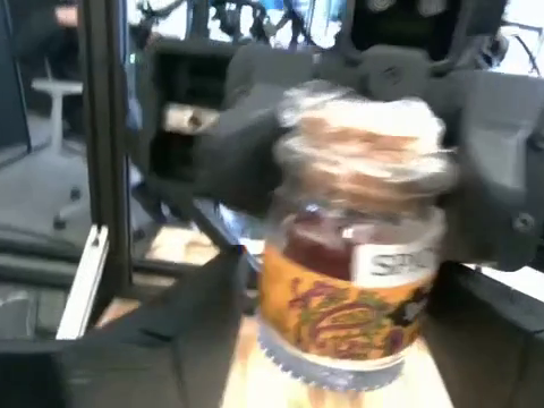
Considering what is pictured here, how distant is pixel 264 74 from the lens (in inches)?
4.58

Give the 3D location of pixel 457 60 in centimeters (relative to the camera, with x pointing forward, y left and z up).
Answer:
(12.6, -6.6, 5.1)

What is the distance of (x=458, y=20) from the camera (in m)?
0.121

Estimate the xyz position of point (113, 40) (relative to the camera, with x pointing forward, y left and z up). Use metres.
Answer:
(0.364, 0.151, 0.158)

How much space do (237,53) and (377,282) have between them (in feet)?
0.285

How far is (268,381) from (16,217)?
2261 millimetres

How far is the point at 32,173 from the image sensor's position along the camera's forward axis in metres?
2.739

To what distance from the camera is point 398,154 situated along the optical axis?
0.074m

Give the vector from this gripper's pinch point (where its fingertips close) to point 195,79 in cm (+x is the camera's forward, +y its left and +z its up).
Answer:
(2.8, 4.6, 6.3)

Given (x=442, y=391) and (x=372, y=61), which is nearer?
(x=372, y=61)

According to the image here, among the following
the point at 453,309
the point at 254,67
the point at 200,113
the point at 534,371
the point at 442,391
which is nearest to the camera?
the point at 534,371

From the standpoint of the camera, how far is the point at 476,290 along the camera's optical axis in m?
0.075

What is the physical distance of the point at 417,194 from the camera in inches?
2.97

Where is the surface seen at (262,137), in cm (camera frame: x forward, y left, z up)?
(8.7, 0.2, 1.5)

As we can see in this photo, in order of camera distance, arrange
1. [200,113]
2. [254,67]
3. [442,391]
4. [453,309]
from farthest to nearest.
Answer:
[442,391]
[200,113]
[254,67]
[453,309]

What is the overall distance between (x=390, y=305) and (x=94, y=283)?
1.459 ft

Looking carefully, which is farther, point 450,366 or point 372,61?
point 372,61

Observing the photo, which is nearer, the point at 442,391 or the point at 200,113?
the point at 200,113

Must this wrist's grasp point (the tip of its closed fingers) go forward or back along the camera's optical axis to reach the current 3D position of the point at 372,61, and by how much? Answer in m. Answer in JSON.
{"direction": "forward", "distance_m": 0.023}

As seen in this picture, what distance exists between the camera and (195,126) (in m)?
0.140

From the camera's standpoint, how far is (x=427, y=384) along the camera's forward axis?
1.438 feet

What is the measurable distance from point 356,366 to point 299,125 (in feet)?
0.182

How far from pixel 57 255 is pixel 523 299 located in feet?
1.988

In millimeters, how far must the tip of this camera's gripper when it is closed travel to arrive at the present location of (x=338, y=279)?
32

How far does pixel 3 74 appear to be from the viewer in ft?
8.743

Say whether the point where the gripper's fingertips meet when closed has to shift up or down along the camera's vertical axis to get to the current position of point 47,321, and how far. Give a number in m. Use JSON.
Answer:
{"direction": "down", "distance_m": 0.124}

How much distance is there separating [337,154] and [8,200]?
9.153ft
